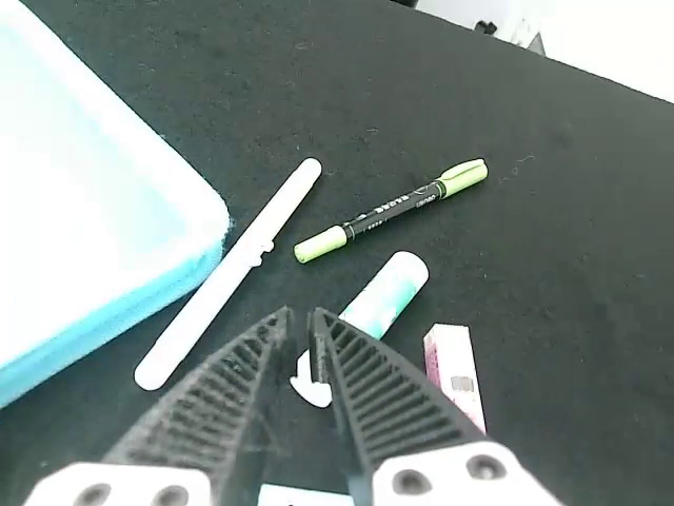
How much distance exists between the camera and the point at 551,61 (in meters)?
0.370

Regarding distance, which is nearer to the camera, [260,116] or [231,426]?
[231,426]

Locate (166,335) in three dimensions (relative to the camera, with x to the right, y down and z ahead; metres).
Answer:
(-0.064, 0.034, 0.186)

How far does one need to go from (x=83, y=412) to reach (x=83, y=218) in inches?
3.35

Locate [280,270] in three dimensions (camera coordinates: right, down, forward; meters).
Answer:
(-0.024, 0.010, 0.222)

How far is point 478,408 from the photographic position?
19.2 cm

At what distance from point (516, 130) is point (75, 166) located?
0.261 meters

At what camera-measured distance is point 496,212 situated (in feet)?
0.893

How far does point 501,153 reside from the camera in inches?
11.79

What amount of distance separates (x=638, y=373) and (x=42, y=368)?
0.862 ft

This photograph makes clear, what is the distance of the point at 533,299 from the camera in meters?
0.245

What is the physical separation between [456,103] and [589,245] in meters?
0.122

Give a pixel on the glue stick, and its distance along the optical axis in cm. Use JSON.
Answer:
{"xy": [389, 294], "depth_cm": 20.9}

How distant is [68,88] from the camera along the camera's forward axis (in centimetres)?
24.3

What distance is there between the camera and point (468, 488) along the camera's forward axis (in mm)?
72

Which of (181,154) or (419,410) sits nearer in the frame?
(419,410)

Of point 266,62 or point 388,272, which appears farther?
point 266,62

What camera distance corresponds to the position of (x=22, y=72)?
0.247 metres
